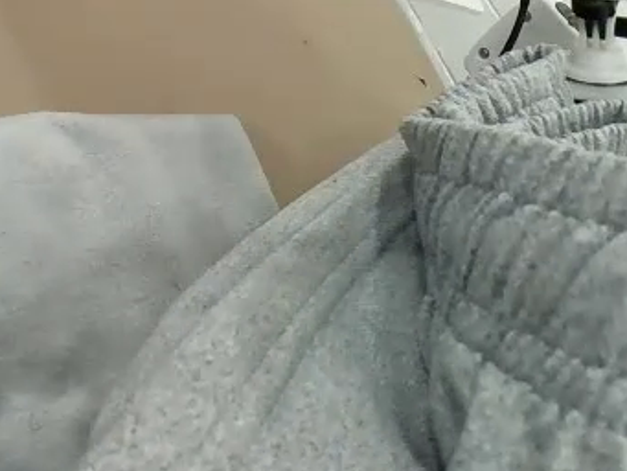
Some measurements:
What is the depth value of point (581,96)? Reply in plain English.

Approximately 0.272 meters.

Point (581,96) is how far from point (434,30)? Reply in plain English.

Best guess: 1.470 meters.

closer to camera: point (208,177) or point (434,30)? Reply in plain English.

Pretty sure it's point (208,177).

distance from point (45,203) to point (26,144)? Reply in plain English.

Close to 0.029 meters.

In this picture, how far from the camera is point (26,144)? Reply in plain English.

Somewhere near 0.273 meters.

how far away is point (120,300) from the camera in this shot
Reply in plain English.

Its depth is about 0.279 meters.

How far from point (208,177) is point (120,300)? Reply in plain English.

About 0.103 meters.

